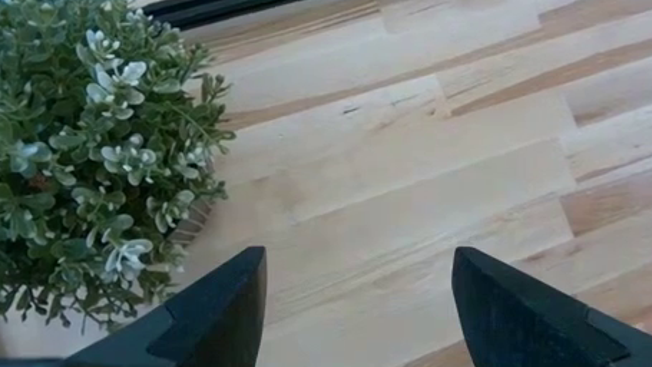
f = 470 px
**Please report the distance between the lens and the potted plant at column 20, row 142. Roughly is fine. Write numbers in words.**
one hundred fifty-six millimetres

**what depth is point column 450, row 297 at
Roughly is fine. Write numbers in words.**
three hundred eighty-six millimetres

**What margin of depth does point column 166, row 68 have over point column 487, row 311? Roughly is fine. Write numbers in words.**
one hundred thirteen millimetres

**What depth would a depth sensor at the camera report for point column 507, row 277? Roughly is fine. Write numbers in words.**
eighty-eight millimetres

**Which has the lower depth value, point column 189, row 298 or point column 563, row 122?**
point column 189, row 298

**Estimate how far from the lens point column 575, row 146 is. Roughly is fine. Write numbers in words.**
four hundred twenty-three millimetres

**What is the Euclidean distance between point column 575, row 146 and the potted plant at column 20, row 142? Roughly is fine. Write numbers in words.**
four hundred twenty-six millimetres

